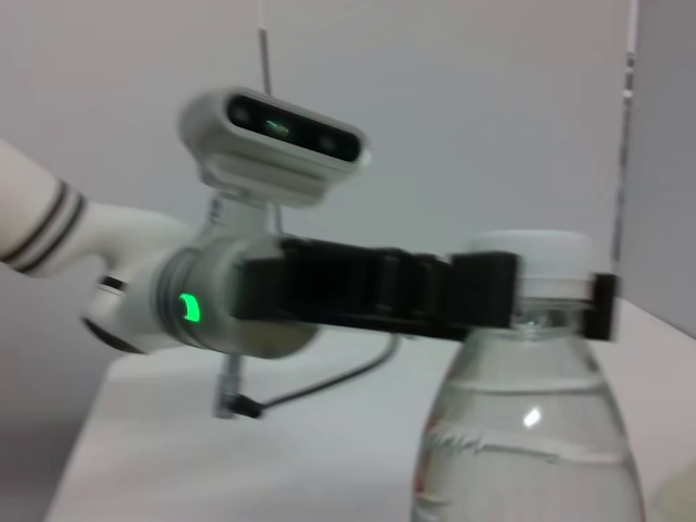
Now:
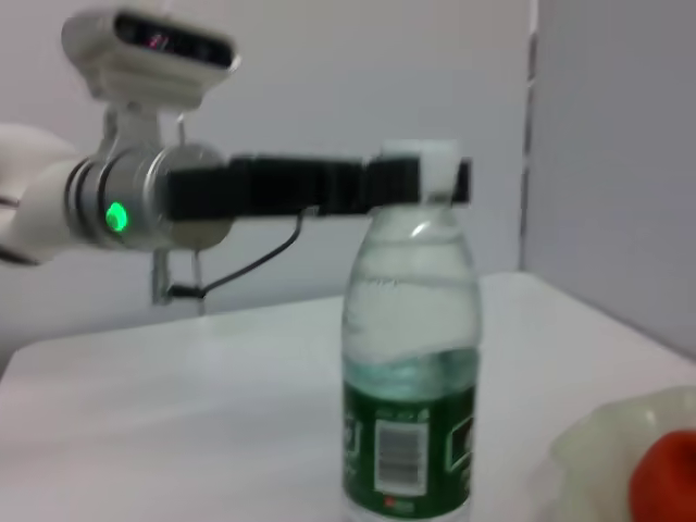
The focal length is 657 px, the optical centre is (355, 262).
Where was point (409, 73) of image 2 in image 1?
[499, 95]
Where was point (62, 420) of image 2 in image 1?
[159, 438]
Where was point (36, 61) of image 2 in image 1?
[139, 90]
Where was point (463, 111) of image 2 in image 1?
[555, 133]
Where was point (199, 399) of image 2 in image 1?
[288, 423]
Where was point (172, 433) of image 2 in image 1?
[263, 457]
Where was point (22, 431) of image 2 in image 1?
[122, 448]
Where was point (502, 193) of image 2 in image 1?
[595, 216]
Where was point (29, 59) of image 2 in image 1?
[133, 88]
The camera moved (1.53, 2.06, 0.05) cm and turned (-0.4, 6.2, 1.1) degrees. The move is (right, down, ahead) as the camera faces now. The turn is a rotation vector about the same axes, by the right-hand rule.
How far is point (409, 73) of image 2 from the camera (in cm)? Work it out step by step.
Match in image 1: (499, 95)
Lens distortion: small
Without the rotation = (499, 95) rotated by (0.4, -6.2, -1.1) degrees = (423, 91)
Disparity in y = 91 − 73 = 18 px
Pixels from centre = 91 − 262 = -171 px
Depth = (focal length × move down − pixels from centre × move ahead) ÷ disparity = (657 × 2.06 − (-171) × 0.05) ÷ 18 = (1353.42 − (-8.55)) ÷ 18 = 1361.97 ÷ 18 = 75.7 cm
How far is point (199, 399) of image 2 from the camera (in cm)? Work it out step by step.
Match in image 1: (288, 423)
Lens distortion: small
Without the rotation = (288, 423) rotated by (0.4, -6.2, -1.1) degrees = (218, 423)
Disparity in y = 423 − 399 = 24 px
Pixels from centre = 423 − 262 = 161 px
Depth = (focal length × move down − pixels from centre × move ahead) ÷ disparity = (657 × 2.06 − 161 × 0.05) ÷ 24 = (1353.42 − 8.05) ÷ 24 = 1345.37 ÷ 24 = 56.1 cm
